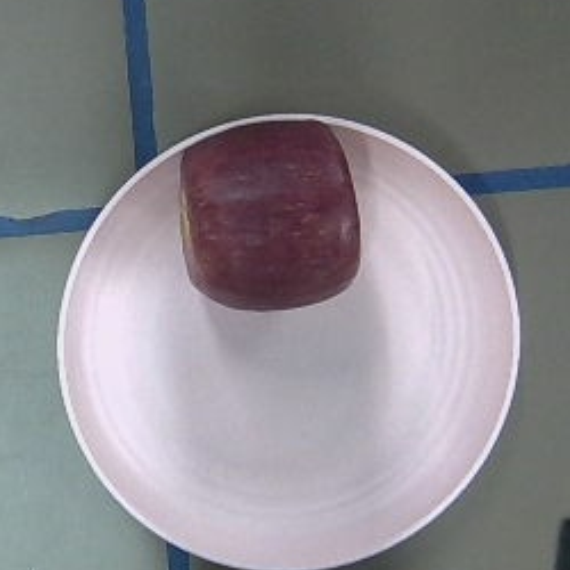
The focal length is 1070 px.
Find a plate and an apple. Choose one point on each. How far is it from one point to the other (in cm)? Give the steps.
Plate: pixel (290, 441), depth: about 48.6 cm
Apple: pixel (270, 213), depth: about 39.3 cm
Gap across the image: about 9.9 cm
Depth gap = 48.6 - 39.3 = 9.3 cm
Distance = sqrt(gap across the image^2 + depth gap^2) = sqrt(9.9^2 + 9.3^2) = 13.6 cm
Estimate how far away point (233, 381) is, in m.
0.48
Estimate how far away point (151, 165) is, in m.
0.44
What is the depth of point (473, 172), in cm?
47.3
